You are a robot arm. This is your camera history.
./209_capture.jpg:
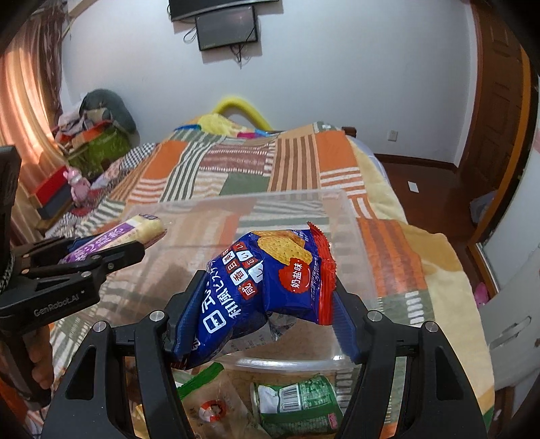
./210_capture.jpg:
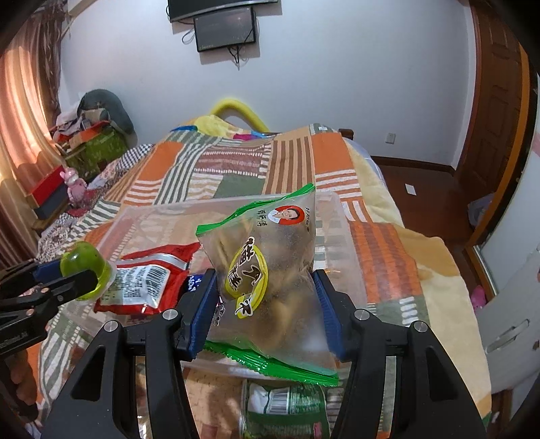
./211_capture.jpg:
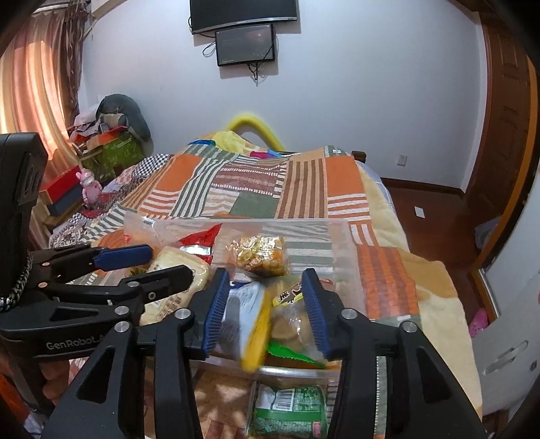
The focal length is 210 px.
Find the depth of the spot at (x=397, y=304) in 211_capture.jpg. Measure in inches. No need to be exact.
Around 7 inches.
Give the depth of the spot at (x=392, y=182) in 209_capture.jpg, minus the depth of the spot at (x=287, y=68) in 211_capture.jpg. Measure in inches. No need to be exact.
7 inches.
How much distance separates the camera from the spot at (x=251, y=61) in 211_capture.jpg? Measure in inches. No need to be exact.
Around 41 inches.
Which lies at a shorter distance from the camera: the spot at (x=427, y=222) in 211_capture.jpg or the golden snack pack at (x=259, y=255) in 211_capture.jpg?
The golden snack pack at (x=259, y=255) in 211_capture.jpg.
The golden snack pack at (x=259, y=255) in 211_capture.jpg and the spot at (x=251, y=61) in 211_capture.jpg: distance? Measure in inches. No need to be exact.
Around 55 inches.
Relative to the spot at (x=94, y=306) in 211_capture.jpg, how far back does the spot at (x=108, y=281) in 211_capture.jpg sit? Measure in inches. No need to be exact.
Around 4 inches.
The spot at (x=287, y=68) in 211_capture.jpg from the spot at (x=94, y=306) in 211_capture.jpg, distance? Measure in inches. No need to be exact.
Around 60 inches.
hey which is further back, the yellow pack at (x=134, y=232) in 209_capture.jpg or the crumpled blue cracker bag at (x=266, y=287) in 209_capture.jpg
The yellow pack.
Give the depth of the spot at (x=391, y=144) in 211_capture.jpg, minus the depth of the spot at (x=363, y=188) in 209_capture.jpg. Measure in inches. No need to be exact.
36 inches.
